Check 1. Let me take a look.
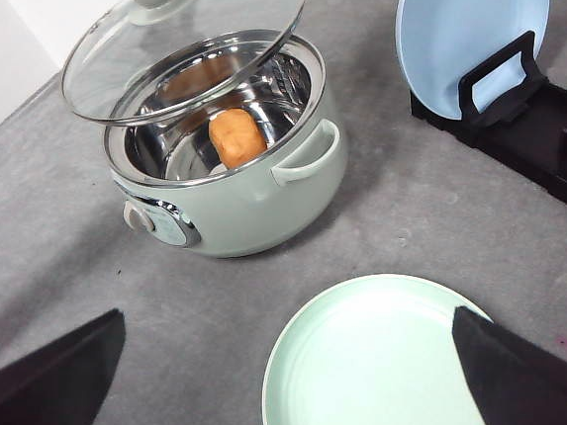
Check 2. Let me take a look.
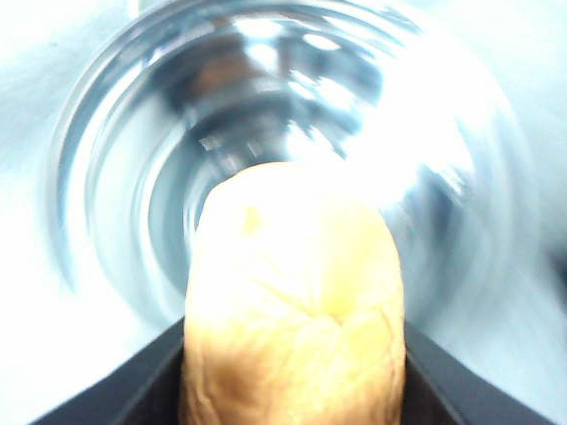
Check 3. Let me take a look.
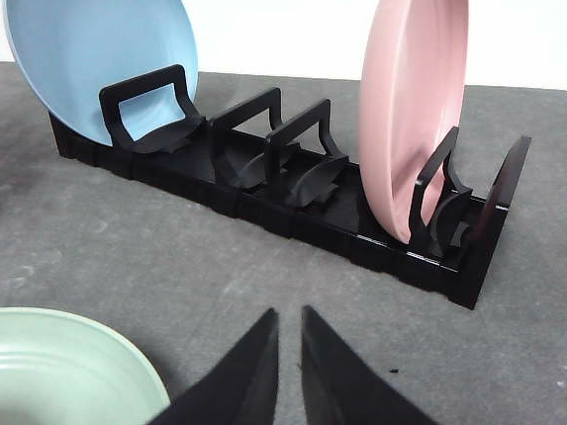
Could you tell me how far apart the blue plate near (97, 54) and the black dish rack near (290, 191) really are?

233 mm

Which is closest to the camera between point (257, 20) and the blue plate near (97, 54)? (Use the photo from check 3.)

the blue plate near (97, 54)

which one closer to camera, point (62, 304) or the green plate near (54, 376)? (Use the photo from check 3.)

the green plate near (54, 376)

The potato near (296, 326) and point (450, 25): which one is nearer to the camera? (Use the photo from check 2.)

the potato near (296, 326)

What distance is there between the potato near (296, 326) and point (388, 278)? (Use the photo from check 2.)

26 mm

